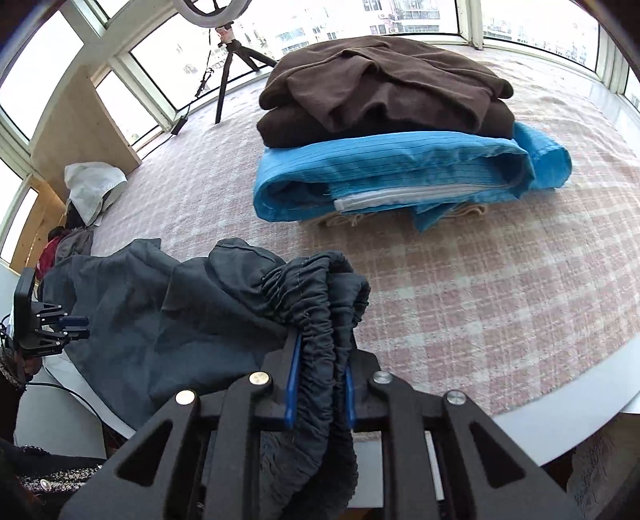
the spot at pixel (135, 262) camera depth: 234 mm
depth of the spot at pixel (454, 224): 166 mm
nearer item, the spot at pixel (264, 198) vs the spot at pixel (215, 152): the spot at pixel (264, 198)
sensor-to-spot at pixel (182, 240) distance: 259 mm
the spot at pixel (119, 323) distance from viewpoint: 212 mm
